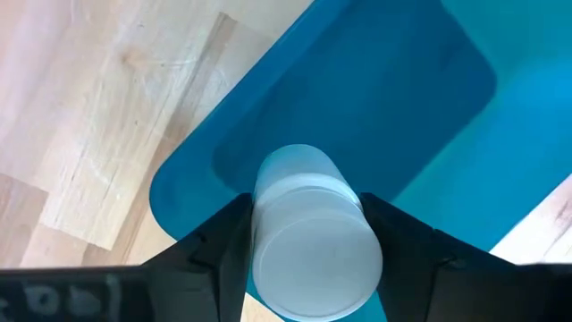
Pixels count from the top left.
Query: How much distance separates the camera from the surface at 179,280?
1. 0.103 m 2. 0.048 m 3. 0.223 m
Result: 2.
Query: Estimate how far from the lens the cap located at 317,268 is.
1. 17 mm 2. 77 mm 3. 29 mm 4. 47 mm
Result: 2.
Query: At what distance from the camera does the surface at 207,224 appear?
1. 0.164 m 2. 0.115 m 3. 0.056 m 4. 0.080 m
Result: 4.
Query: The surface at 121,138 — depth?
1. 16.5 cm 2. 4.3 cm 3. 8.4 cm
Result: 1.
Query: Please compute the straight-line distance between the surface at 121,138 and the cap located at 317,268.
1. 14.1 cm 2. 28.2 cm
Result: 1.
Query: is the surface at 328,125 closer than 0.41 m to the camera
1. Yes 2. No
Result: 1.
